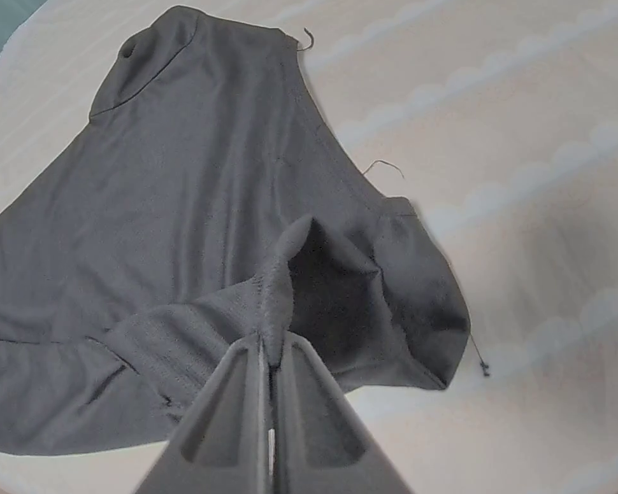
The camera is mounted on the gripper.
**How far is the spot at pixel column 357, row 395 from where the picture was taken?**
Its depth is about 16 cm.

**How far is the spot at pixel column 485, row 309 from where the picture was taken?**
Its depth is about 16 cm.

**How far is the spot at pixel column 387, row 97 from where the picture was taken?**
Its depth is about 20 cm.

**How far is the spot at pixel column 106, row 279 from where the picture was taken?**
Its depth is about 24 cm.

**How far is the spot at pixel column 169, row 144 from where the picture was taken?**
Its depth is about 26 cm.

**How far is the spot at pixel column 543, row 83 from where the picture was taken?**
Its depth is about 17 cm.

